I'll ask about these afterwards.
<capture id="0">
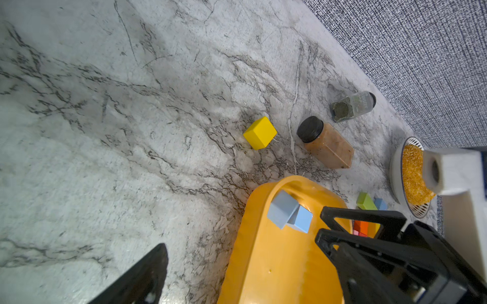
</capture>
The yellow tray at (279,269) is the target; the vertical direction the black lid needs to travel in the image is down.
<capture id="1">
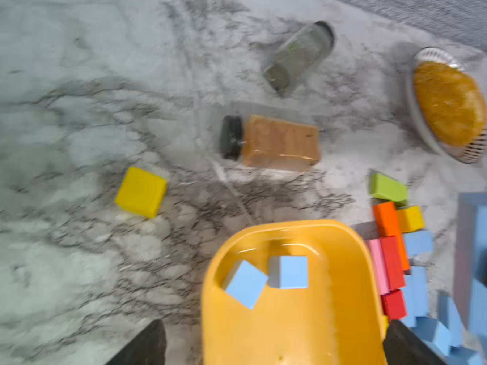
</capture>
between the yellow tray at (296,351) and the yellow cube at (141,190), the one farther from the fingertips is the yellow tray.
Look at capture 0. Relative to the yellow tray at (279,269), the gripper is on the left.
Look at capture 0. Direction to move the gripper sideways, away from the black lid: left.
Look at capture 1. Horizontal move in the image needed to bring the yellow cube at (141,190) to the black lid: right.
